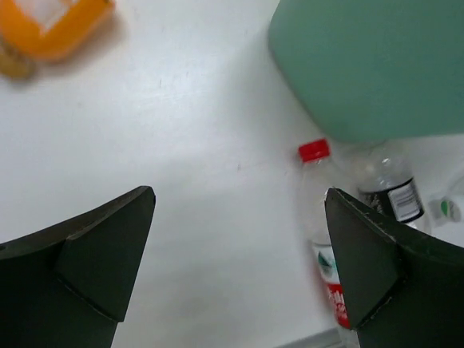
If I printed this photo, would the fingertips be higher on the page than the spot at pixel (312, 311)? yes
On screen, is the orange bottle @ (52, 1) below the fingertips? no
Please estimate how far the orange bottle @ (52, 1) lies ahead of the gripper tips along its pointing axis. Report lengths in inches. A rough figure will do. around 7 in
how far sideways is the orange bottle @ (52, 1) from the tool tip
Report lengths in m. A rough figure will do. left by 0.15 m
